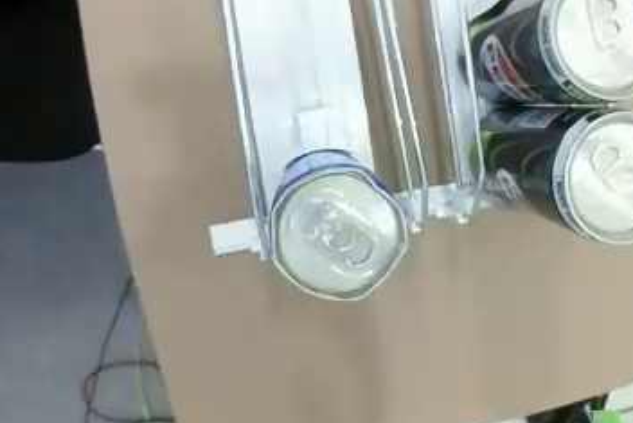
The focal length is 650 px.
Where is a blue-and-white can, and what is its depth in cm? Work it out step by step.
Position in the image: (338, 220)
Edges: (284, 274), (378, 179)
Apparent size = √((378 - 284)² + (274 - 179)²) = 134 px
Physical size ≈ 5.0 cm
Depth = focal length × physical size / apparent size = 650 × 5.0 / 134 = 24.3 cm
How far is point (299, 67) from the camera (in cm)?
36.3
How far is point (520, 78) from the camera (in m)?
0.283
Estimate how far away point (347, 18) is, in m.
0.361
